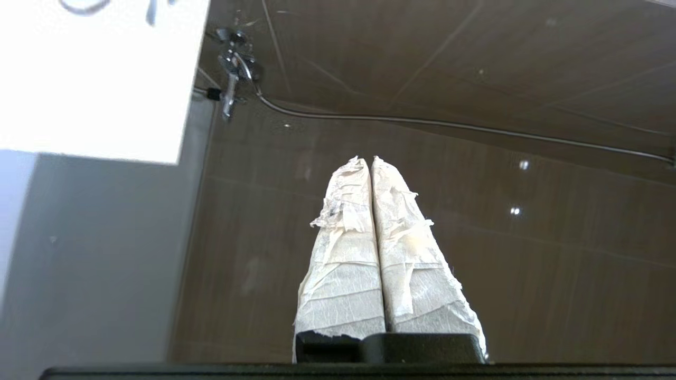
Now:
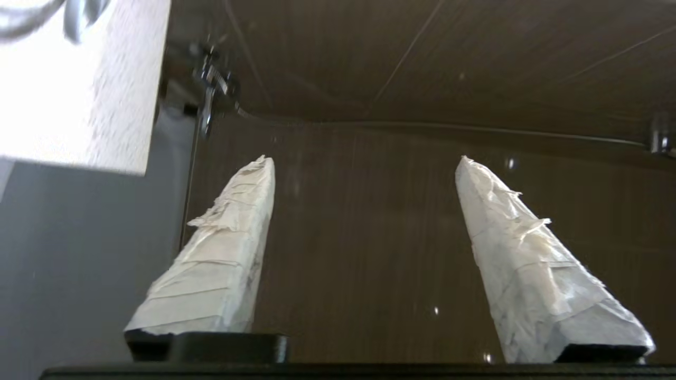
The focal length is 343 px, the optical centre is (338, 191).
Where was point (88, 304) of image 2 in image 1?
[101, 277]
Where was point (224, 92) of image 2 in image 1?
[248, 78]
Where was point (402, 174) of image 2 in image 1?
[416, 170]
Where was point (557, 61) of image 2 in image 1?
[592, 70]
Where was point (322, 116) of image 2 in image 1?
[341, 106]
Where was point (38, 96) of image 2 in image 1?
[91, 92]
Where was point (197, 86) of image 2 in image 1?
[221, 70]
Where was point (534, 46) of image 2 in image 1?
[571, 54]
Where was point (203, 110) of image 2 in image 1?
[226, 95]
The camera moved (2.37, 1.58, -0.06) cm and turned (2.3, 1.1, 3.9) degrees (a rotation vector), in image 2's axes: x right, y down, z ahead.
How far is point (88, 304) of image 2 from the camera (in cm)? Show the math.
Same point in image 1: (101, 277)
Lens distortion: small
Corrected for the turn = (101, 277) rotated by (-2.3, -1.1, -3.9) degrees = (95, 310)
Shift in x = 95 - 88 = 7 px, too small to triangulate
Depth ≈ 94.3 cm
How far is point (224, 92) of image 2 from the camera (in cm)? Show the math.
Same point in image 1: (248, 78)
Lens distortion: small
Corrected for the turn = (248, 78) rotated by (-2.3, -1.1, -3.9) degrees = (235, 99)
Shift in x = 235 - 224 = 11 px
Pixels from centre = 235 - 338 = -103 px
Depth = (focal length × move right - pixels from centre × move ahead) / shift = (343 × 2.37 - (-103) × (-0.06)) / 11 = (812.91 - 6.18) / 11 = 806.73 / 11 = 73.3 cm
